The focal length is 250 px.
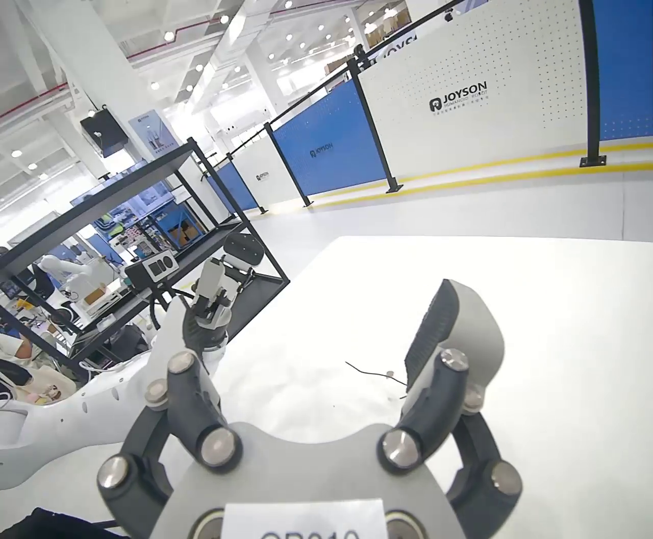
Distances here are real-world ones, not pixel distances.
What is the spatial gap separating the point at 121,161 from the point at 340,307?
3.895 m

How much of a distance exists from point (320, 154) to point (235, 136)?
317.4 cm

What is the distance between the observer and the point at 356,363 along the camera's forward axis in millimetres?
410

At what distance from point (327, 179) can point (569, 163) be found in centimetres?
207.6

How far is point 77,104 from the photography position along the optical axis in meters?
3.001

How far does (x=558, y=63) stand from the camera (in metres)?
1.279

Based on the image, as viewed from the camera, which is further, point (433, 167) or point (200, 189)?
point (200, 189)

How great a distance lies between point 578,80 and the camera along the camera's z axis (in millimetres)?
1267

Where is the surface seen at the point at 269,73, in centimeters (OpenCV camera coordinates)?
(-109.5, -366.7, 472.1)

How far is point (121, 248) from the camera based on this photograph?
100.40 inches

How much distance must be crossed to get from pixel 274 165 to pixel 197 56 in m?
2.927

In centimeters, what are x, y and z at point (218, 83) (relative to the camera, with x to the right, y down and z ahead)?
(-200.3, -334.2, 451.1)

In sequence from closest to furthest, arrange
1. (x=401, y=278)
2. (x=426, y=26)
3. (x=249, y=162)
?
(x=401, y=278) → (x=426, y=26) → (x=249, y=162)

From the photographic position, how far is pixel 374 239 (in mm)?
706

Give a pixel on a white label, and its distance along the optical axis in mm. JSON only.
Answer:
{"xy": [306, 521], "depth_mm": 46}

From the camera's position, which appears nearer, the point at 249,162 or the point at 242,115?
the point at 249,162

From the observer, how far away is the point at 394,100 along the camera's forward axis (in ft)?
6.657

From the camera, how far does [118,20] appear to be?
271.0 cm
